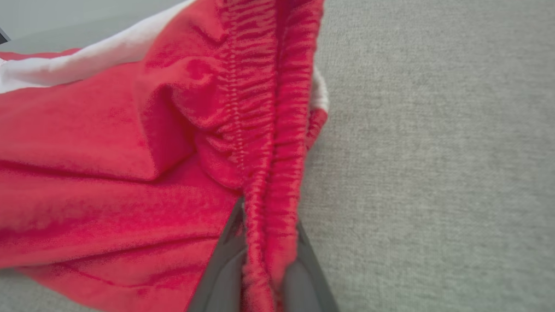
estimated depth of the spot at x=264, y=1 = 8.1 cm
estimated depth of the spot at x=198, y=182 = 10.2 cm
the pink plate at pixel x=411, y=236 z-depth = Pink plate not found
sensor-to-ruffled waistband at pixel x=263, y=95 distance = 8.3 cm
